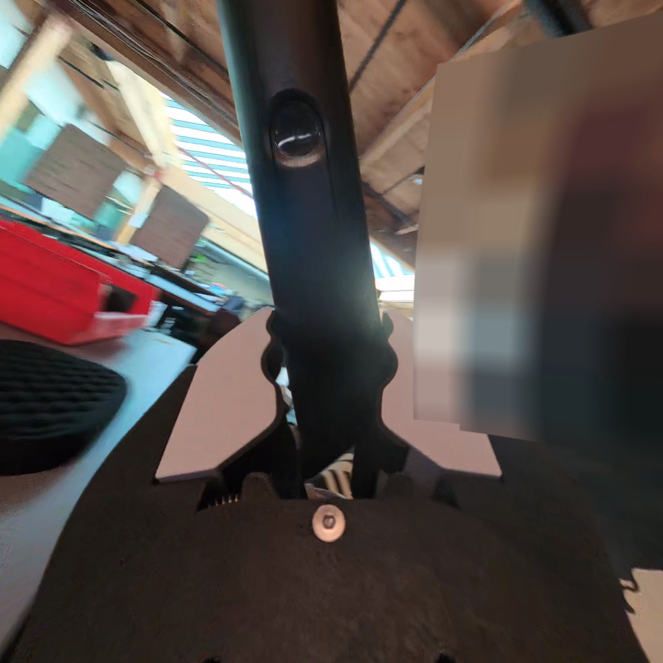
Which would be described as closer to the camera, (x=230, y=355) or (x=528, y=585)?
(x=528, y=585)

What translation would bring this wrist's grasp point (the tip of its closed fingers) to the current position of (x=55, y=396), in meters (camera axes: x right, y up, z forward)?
(-0.205, -0.058, 0.064)

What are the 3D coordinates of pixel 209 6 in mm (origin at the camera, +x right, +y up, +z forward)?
(-1254, 3336, 2858)

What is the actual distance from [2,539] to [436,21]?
3313 millimetres

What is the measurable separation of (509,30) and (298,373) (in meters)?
2.779

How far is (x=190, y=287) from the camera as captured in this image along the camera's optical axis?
104.64 inches

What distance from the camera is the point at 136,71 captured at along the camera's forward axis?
11.424ft

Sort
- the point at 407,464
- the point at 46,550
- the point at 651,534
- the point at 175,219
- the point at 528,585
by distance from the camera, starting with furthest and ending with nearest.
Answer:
the point at 175,219 → the point at 651,534 → the point at 46,550 → the point at 407,464 → the point at 528,585

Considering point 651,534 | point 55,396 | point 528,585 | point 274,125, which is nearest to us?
point 528,585

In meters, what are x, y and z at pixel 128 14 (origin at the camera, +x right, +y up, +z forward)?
(-2.406, 3.755, 3.293)

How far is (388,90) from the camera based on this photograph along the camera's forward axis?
2807mm

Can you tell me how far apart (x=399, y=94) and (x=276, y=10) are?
3.607 metres

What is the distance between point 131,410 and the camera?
28.0cm

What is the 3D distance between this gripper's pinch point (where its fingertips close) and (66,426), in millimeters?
193

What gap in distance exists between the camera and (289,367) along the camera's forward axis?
4.61 inches

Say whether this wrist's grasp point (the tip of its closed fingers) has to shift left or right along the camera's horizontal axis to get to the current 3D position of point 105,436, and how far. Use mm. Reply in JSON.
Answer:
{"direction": "left", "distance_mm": 182}

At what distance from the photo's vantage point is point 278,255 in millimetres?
105

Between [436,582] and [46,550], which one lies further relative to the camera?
[46,550]

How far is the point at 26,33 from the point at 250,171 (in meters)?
5.507

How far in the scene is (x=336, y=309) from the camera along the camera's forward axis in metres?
0.107

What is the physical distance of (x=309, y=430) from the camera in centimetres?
12.0

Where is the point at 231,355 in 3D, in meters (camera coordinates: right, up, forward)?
(-0.034, -0.008, 0.096)

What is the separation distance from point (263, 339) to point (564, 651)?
9.5 cm

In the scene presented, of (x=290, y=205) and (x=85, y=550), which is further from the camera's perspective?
(x=290, y=205)

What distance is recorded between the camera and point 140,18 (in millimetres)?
3305

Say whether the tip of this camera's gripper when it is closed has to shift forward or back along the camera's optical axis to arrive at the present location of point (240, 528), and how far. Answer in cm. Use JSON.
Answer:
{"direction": "back", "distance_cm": 9.5}

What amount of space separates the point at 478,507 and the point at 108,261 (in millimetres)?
2075
